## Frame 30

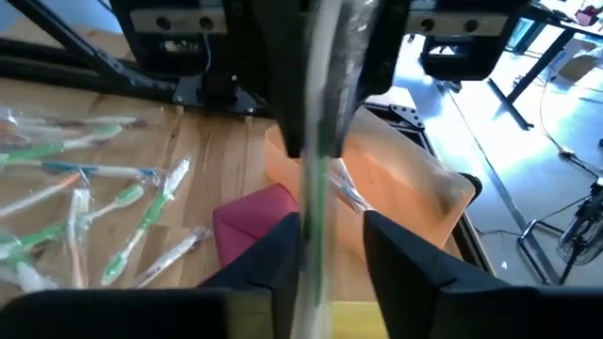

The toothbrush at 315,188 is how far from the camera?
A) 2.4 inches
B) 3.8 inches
B)
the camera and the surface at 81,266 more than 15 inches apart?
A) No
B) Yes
A)
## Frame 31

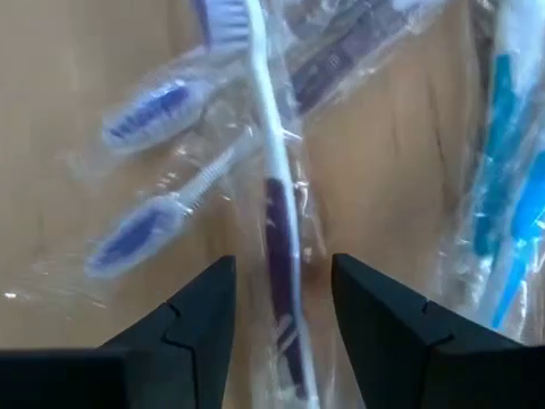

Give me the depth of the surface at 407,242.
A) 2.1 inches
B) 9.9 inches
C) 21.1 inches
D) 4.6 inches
D)
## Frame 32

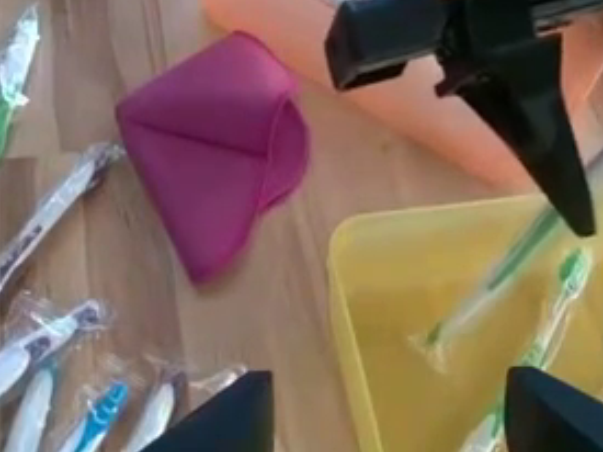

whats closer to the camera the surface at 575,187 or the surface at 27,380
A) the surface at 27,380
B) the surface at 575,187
B)
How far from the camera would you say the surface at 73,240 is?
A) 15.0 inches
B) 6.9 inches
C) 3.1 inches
A)
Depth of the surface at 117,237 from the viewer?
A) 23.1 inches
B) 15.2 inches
B)
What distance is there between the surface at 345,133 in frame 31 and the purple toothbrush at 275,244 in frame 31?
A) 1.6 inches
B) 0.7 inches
A)
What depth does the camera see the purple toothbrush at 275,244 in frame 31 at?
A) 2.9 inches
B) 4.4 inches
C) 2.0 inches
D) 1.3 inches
B)
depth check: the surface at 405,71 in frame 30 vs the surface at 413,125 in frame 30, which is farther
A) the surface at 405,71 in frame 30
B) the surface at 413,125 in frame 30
A)
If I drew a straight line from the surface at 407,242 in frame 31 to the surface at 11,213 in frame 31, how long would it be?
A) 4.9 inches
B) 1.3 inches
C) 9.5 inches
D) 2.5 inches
A)
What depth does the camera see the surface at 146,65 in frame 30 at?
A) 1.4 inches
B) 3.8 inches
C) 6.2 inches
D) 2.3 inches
C)
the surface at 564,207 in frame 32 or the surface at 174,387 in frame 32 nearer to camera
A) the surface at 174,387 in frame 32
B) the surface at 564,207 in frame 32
B)
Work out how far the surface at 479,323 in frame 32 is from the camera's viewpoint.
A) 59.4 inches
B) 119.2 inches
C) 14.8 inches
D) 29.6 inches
C)
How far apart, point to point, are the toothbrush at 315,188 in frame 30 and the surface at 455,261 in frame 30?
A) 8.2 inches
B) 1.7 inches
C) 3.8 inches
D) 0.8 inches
B)
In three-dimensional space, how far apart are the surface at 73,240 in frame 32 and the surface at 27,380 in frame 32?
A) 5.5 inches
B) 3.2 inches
B)
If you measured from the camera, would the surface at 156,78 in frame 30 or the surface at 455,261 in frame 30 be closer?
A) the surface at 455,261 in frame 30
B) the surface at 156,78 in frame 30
A)
